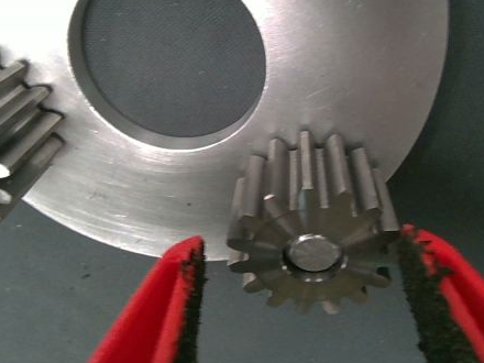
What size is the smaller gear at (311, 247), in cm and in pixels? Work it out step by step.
Physical size ≈ 4.4 cm
Endpoints: (302, 310), (327, 139)
Size in pixels = sqrt((327 - 302)^2 + (310 - 139)^2) = 173 px
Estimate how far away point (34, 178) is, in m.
0.102
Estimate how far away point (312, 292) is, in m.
0.103
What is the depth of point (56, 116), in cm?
10.7
